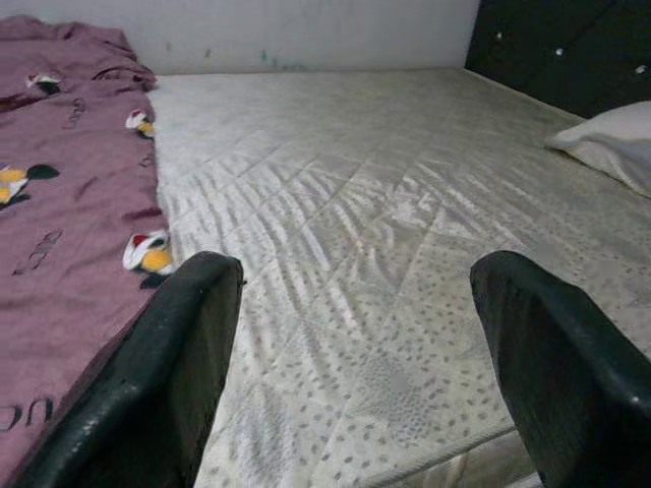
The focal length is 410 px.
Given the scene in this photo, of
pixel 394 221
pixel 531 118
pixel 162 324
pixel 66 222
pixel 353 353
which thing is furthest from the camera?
pixel 531 118

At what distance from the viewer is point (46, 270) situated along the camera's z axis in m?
0.530

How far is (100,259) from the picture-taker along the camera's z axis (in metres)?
0.555

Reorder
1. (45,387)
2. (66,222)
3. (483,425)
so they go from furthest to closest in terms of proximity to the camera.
(66,222), (483,425), (45,387)

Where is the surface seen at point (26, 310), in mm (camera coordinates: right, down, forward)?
(-344, 80, 476)

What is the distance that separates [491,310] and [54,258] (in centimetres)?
60.8

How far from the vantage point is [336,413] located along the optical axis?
428mm

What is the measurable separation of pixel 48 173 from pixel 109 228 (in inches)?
9.04

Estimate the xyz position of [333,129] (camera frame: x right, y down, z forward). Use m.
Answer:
(0.019, -0.284, 1.049)

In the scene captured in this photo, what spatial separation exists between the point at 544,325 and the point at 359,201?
0.704 m

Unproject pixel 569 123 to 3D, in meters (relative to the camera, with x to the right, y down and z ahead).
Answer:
(0.742, -0.360, 1.254)

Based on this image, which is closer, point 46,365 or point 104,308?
point 46,365

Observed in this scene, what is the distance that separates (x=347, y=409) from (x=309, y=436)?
0.164 feet

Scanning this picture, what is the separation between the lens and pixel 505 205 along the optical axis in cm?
80.5

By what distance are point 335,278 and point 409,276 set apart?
11.2cm

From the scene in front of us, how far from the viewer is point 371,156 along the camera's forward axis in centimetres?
93.7

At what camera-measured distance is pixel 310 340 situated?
0.503m

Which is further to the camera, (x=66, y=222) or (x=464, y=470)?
(x=66, y=222)

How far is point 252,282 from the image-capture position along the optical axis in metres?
0.578

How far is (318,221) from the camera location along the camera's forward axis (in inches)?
28.00

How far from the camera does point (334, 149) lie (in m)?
0.951

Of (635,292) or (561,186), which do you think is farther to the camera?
(561,186)

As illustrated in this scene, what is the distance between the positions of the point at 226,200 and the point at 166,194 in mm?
108
